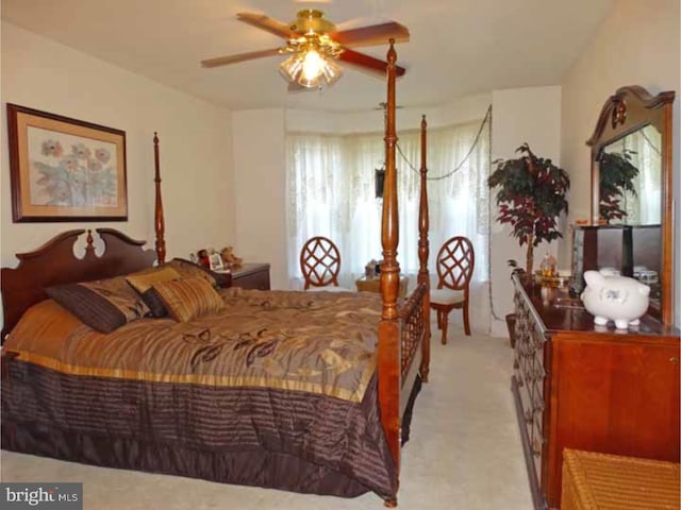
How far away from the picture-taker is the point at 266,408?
6.97 ft

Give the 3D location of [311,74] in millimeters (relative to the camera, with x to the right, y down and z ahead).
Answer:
(-157, -971, 2445)

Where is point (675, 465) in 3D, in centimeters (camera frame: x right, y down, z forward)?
(115, 73, 156)

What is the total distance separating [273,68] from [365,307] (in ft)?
7.28

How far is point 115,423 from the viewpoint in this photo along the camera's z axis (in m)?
2.31

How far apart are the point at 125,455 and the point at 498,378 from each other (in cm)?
270

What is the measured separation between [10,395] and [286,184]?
3553 mm

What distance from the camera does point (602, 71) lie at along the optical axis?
3006 mm

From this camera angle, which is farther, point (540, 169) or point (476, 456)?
point (540, 169)

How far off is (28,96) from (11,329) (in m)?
1.48

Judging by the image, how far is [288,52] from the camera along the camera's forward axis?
7.93 feet

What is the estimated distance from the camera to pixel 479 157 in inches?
196

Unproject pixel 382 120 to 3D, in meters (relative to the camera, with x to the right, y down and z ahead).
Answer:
(0.51, -1.63, 5.50)

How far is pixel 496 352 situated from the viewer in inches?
169

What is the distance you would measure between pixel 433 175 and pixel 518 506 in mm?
3843

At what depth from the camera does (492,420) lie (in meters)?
2.94

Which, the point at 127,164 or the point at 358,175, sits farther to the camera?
the point at 358,175

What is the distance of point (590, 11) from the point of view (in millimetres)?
2803

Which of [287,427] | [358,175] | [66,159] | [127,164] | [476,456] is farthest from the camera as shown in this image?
[358,175]

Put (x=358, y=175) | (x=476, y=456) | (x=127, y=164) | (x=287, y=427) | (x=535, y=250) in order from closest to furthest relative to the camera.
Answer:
(x=287, y=427)
(x=476, y=456)
(x=127, y=164)
(x=535, y=250)
(x=358, y=175)

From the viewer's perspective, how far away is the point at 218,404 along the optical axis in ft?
7.14

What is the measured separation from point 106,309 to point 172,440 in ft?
2.83

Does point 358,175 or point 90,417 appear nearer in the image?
point 90,417
